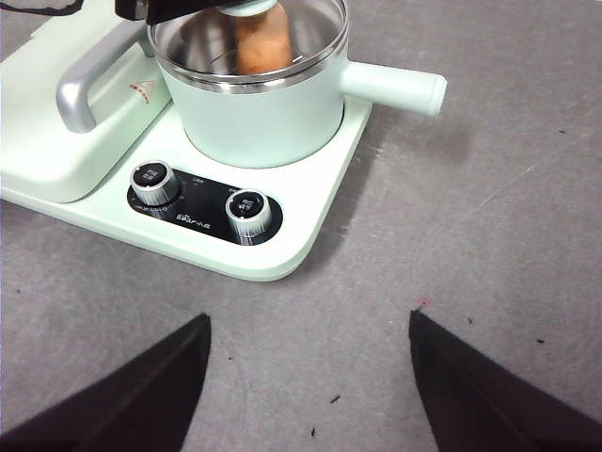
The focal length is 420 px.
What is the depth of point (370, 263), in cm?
37.4
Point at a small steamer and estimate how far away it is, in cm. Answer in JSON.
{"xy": [268, 107], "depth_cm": 31.6}
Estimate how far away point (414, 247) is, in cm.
38.1
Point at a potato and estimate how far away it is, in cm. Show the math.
Location: (261, 42)
Opposite edges: (237, 43), (288, 35)
Size in the image = √((288 - 237)² + (43 - 35)²) = 52 px
True size ≈ 4.2 cm
Depth = focal length · true size / size in the image = 420 · 4.2 / 52 = 33.9 cm
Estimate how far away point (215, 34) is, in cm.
38.4
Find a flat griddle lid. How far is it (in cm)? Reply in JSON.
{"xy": [38, 123], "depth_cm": 35.7}
